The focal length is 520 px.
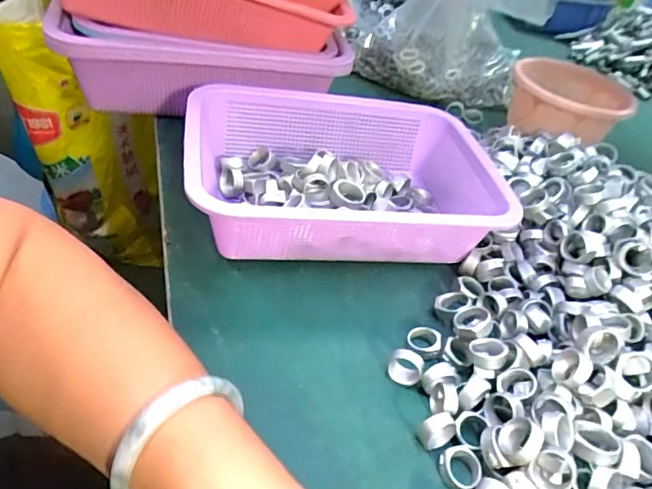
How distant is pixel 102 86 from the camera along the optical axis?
49.6 cm

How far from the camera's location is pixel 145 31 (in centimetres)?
47.6

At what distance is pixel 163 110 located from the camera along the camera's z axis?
0.541m

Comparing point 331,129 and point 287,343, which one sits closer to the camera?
point 287,343

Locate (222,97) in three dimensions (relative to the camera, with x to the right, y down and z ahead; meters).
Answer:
(-0.095, -0.134, 0.471)

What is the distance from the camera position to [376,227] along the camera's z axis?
384 mm

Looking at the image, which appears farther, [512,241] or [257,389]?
[512,241]

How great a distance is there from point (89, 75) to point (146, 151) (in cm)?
74.5

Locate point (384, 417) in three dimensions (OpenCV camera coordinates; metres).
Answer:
(0.038, 0.113, 0.335)

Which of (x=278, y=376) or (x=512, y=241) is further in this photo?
(x=512, y=241)

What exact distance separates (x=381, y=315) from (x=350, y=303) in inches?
1.01

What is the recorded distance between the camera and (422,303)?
42.1cm

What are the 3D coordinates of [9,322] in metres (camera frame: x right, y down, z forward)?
(-0.156, 0.038, 0.253)

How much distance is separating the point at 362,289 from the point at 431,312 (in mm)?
59

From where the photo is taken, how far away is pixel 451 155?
529 mm

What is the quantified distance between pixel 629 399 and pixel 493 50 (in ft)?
1.768

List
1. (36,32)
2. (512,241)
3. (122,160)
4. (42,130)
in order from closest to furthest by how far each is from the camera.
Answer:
(512,241) < (36,32) < (42,130) < (122,160)

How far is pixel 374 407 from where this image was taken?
1.111ft

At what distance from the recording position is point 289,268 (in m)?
0.417

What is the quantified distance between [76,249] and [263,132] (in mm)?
267

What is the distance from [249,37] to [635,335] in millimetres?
456

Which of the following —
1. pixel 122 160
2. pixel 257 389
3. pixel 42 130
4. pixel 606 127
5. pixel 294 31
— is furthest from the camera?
pixel 122 160

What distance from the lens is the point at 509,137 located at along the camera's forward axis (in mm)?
548
